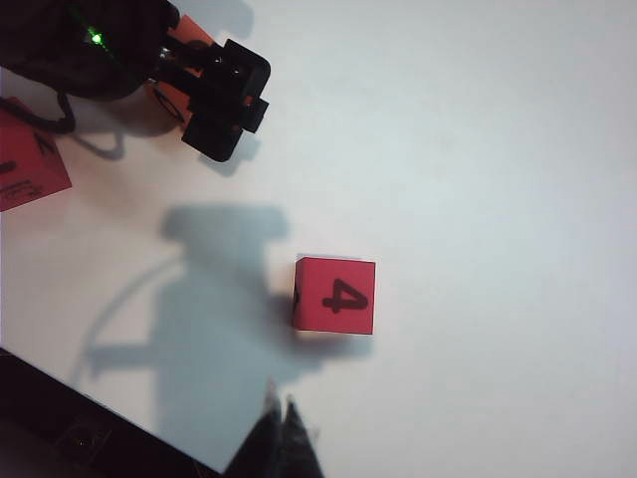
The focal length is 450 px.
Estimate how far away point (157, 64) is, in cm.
22.5
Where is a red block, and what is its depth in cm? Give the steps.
Position in the image: (332, 288)
Edge pixels: (295, 293), (373, 298)
Span in pixels = √((373 - 295)² + (298 - 293)²) = 78 px
Real span ≈ 5.4 cm
Distance = focal length · real span / span in pixels = 450 · 5.4 / 78 = 31.2 cm
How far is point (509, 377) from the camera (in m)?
0.374
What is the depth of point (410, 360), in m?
0.361
